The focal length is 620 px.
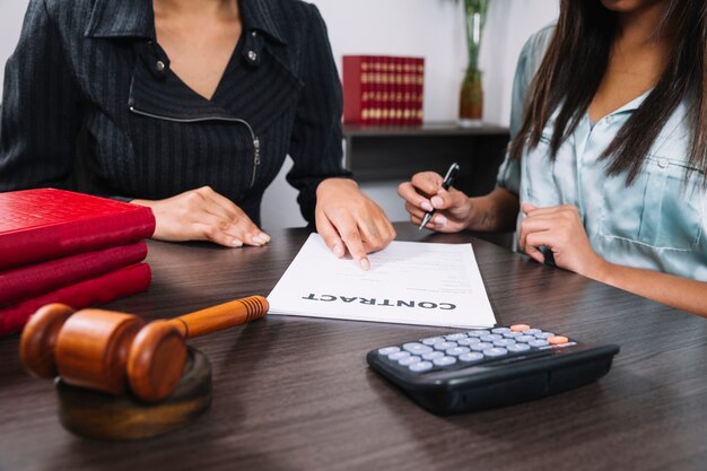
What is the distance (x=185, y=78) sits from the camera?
1.18 m

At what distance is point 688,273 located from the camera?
1009 millimetres

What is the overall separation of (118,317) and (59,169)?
0.91 metres

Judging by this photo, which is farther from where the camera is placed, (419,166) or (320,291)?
(419,166)

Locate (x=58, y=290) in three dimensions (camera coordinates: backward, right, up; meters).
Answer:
(-0.59, -0.28, -0.05)

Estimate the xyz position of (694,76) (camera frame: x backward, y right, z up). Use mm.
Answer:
(-992, 547, 256)

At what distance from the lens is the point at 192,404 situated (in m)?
0.40

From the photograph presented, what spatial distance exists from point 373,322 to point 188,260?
327 millimetres

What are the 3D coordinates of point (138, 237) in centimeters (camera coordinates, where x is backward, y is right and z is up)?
(-67, -23, 0)

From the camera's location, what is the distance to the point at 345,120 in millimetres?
2654

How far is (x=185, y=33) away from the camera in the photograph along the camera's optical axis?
3.98 ft

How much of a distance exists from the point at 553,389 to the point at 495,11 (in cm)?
278

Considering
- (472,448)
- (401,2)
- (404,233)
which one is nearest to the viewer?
(472,448)

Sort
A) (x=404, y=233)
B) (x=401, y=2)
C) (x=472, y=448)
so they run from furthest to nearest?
(x=401, y=2) → (x=404, y=233) → (x=472, y=448)

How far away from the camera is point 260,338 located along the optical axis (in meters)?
0.57

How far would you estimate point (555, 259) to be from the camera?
89 cm

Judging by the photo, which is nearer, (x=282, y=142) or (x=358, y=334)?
(x=358, y=334)

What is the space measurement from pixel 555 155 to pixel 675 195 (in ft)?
0.82

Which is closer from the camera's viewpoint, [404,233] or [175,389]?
[175,389]

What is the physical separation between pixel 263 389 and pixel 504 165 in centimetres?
106

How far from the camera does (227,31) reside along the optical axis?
4.09ft

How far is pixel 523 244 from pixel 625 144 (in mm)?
299

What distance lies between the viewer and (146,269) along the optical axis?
68 centimetres
